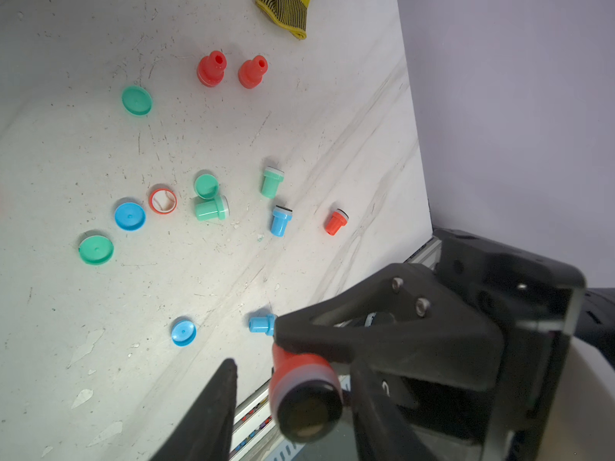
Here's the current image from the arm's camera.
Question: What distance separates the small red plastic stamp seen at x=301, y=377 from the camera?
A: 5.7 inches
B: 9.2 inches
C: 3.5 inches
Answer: C

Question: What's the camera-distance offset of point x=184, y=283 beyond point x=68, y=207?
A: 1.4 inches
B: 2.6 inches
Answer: B

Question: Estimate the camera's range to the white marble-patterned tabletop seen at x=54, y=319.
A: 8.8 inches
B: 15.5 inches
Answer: A

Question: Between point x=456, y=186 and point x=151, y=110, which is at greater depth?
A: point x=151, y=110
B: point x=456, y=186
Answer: B

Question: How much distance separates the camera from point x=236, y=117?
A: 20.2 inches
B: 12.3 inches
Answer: B

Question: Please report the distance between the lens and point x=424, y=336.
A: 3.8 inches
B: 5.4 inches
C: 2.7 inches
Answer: A

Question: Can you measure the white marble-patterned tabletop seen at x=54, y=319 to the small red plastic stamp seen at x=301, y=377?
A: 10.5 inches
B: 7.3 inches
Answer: A

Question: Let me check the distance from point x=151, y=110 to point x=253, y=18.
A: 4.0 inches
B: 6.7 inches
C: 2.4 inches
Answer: B

